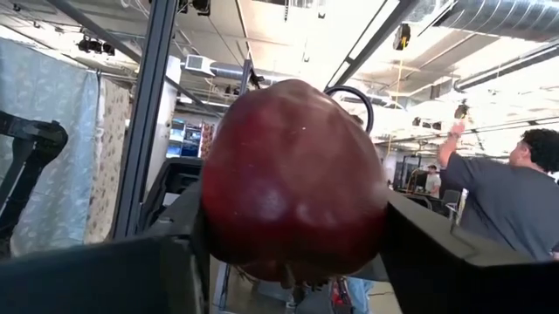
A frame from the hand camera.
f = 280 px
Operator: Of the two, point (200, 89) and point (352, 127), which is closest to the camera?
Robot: Point (352, 127)
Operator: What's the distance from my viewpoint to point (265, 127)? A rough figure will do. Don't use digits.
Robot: Eight centimetres
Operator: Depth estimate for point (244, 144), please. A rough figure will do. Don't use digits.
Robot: Eight centimetres
